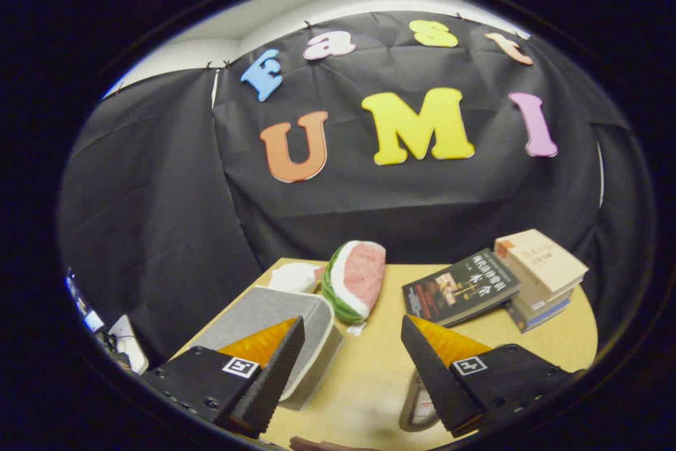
The span of the plush watermelon slice at x=356, y=267 from edge to edge is 145 mm.
The plush watermelon slice at x=356, y=267 lies at roughly 489 mm from the camera.
